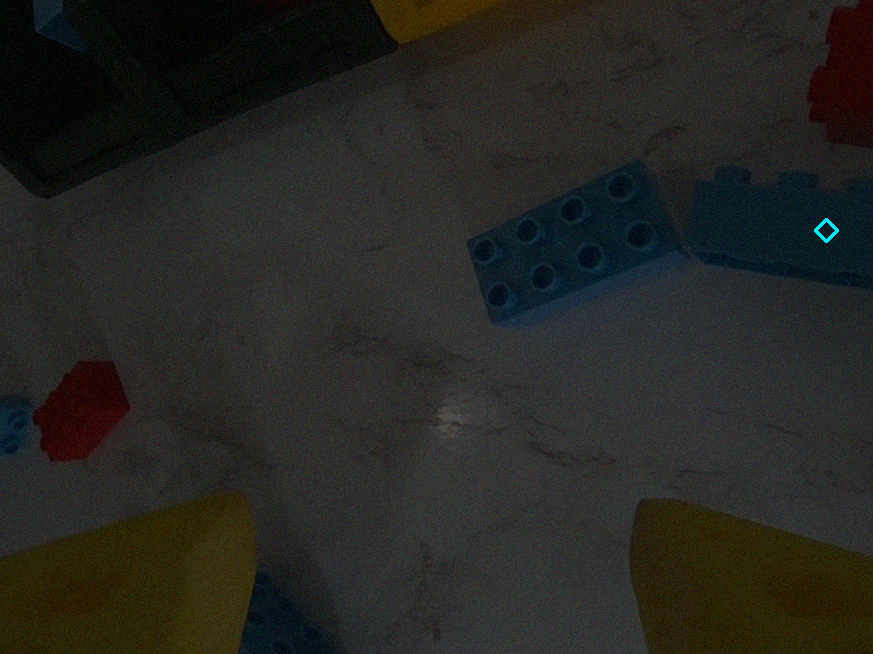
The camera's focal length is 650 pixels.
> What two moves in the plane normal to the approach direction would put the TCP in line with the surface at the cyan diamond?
Adjust 3.7 inches right and 0.7 inches up.
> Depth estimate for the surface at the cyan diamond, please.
It's 6.1 inches away.
